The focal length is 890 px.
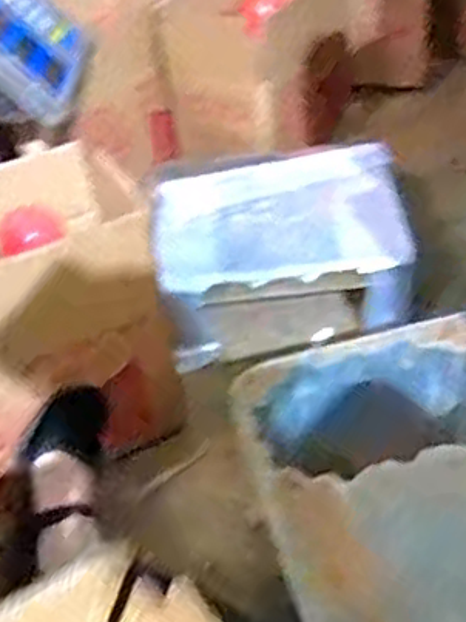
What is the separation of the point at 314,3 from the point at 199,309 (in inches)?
29.19

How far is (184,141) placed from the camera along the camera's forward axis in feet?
4.466

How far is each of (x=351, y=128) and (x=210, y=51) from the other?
15.11 inches

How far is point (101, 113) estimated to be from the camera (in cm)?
133.1

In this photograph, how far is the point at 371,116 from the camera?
1.533m

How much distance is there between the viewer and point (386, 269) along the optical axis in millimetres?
1025

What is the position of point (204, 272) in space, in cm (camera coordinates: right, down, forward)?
(-3.3, -4.6, 104.6)

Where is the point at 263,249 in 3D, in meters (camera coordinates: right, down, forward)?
(0.036, -0.074, 1.063)

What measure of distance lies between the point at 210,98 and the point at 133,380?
22.58 inches

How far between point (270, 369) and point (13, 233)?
1.011 ft

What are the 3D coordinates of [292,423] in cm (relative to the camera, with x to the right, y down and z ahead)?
(5.8, 10.8, 87.1)

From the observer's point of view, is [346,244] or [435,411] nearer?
[435,411]

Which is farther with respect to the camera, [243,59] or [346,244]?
[243,59]

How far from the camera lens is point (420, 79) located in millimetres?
1599

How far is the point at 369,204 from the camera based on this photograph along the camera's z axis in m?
1.121

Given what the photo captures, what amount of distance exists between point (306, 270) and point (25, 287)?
34.9 centimetres

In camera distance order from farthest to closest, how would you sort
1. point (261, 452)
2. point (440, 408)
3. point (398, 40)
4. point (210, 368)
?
point (398, 40) → point (210, 368) → point (440, 408) → point (261, 452)

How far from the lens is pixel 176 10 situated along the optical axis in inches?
49.56

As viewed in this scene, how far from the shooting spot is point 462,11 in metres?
1.493

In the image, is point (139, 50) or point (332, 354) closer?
point (332, 354)

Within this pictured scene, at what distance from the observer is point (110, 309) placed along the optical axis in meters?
0.891

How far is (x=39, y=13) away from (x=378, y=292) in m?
0.517

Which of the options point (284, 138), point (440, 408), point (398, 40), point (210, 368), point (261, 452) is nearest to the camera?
point (261, 452)
